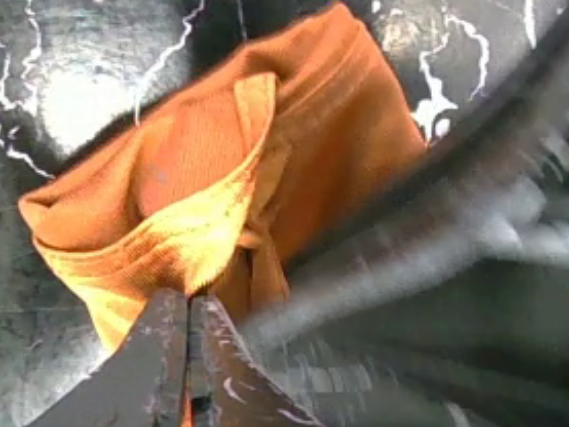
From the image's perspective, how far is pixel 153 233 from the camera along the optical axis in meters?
0.143

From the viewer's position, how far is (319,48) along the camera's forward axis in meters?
0.168

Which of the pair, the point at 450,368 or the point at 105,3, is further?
the point at 105,3

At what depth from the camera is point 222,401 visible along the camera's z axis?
0.093 meters

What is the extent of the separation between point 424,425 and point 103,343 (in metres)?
0.080

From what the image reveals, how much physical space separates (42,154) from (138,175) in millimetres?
26

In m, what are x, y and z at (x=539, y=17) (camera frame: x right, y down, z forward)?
(0.063, -0.049, 0.205)

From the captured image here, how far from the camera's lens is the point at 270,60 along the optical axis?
0.169 meters

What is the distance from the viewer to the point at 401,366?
0.127 m

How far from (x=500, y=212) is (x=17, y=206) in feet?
0.347

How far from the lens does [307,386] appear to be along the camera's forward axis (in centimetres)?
13.6

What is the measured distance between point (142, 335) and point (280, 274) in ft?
0.153

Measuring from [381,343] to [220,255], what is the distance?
0.035 metres

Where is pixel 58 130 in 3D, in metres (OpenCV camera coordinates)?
(-0.048, -0.018, 0.166)

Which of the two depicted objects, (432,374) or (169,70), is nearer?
(432,374)

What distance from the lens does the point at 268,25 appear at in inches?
7.06

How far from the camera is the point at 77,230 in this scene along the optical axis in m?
0.148

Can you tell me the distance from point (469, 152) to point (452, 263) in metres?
0.026

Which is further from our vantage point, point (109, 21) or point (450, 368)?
point (109, 21)

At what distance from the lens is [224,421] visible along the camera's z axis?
0.087 m

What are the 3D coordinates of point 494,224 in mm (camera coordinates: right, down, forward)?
(25, 1, 101)
